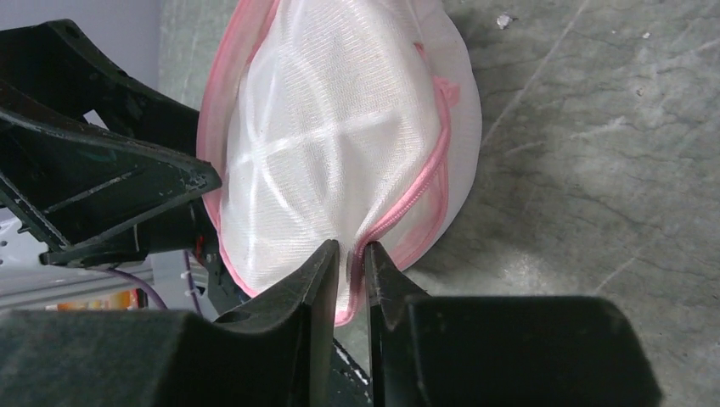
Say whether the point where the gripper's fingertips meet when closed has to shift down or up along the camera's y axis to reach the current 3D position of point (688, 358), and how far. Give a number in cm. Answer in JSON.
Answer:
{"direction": "down", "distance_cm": 3.3}

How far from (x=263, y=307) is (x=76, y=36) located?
23.5 cm

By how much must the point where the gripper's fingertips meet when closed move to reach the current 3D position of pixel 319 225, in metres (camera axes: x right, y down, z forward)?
(-0.013, -0.009, 0.001)

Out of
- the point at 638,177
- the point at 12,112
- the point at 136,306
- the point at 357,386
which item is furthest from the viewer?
the point at 136,306

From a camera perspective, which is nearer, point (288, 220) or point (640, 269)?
point (640, 269)

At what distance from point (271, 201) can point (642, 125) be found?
0.147m

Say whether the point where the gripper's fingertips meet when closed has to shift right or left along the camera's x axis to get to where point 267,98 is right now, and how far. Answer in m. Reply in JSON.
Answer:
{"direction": "left", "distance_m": 0.037}

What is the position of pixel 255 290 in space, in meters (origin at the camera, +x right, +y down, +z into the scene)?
(-0.056, 0.045, 0.186)

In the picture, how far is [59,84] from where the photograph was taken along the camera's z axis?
209 millimetres

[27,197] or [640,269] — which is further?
[27,197]

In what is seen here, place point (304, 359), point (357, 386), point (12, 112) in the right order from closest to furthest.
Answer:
1. point (304, 359)
2. point (12, 112)
3. point (357, 386)

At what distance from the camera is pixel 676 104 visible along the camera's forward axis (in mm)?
119

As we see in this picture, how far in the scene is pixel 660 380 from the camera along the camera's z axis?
0.416 ft

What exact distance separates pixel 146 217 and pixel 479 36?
0.191m

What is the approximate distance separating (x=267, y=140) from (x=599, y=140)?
0.439 feet

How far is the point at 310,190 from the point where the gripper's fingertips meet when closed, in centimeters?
2.9

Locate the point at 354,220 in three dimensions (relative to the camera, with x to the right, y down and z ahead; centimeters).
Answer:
(-0.5, 0.7, 14.2)

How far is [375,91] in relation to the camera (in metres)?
0.133

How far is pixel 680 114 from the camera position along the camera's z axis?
11.8 centimetres

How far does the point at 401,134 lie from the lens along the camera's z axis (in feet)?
0.429

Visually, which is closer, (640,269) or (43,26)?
(640,269)

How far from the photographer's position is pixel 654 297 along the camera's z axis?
127 millimetres

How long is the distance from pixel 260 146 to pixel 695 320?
0.573ft

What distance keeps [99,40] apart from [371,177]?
2.110 ft

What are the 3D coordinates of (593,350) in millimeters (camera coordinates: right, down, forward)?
(19, 13, 31)

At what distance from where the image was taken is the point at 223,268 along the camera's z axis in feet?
1.404

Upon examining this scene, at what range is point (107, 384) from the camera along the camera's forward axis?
29mm
